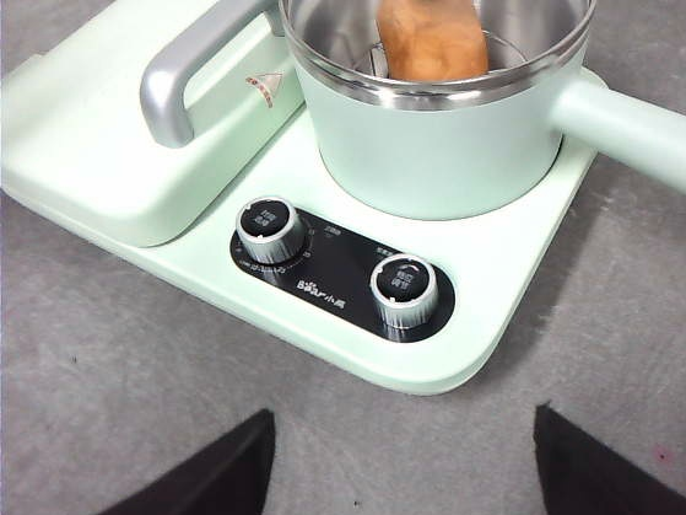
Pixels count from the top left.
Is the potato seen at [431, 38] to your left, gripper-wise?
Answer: No
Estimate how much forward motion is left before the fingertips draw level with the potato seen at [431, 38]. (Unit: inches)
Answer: About 7.8in
